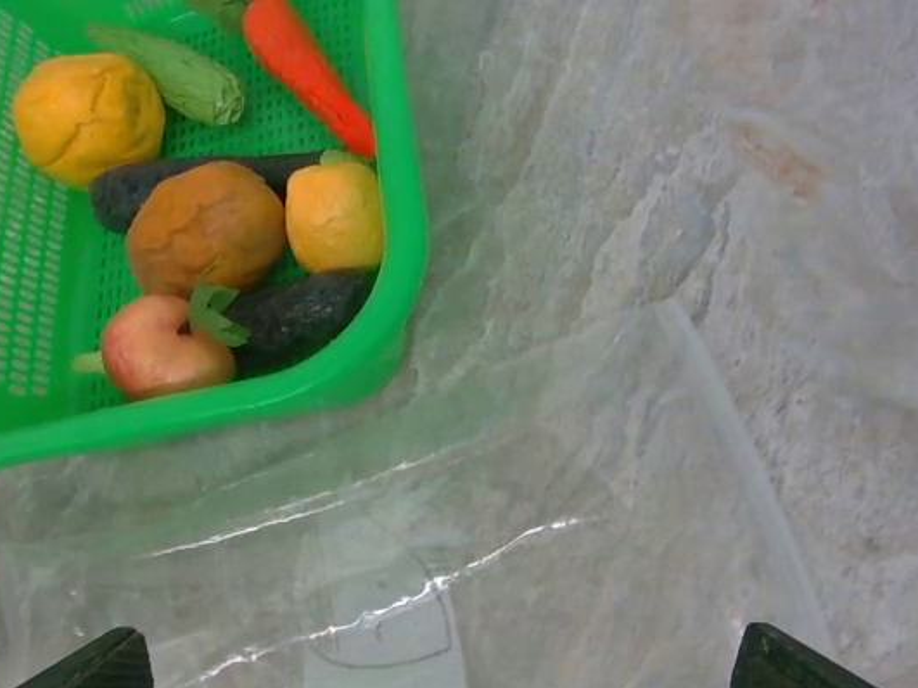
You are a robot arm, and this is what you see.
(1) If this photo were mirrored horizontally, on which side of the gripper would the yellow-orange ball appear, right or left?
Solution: right
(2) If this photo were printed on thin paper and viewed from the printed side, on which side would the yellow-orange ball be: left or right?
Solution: left
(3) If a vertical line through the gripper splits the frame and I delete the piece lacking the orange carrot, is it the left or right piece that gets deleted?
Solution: right
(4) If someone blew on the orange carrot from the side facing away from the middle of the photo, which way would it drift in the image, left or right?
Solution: right
